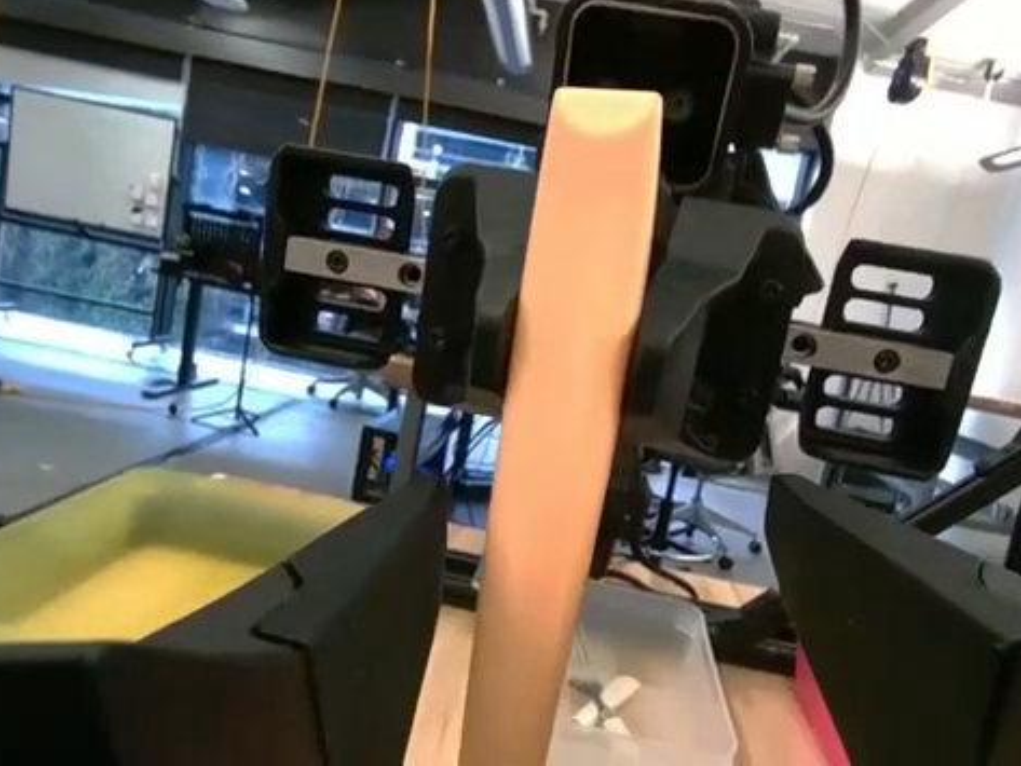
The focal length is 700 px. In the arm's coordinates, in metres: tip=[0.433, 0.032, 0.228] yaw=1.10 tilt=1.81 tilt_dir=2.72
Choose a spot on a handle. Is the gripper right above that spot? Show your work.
Handle: at (570, 421)
Where the gripper would land: (609, 506)
Error right in the image ~ -0.010 m
Error up in the image ~ -0.018 m, after correcting for the viewing angle (in raw pixels, the point is above the landing spot)
Image right, in the arm's axes = (cos(yaw), sin(yaw)) = (cos(1.10), sin(1.10)) = (0.454, 0.891)
Image up, in the arm's axes = (-sin(yaw), cos(yaw)) = (-0.891, 0.454)
Move = error right * image right + error up * image up = -0.010 * (0.454, 0.891) + (-0.018) * (-0.891, 0.454) = (0.011, -0.017) m
Target = tip + move = (0.433, 0.032) + (0.011, -0.017) = (0.444, 0.015) m
Distance to move = sqrt(0.011**2 + (-0.017)**2) = 0.02025 m
Lined up (within 0.02 m)? 0.02025 >= 0.02, so no
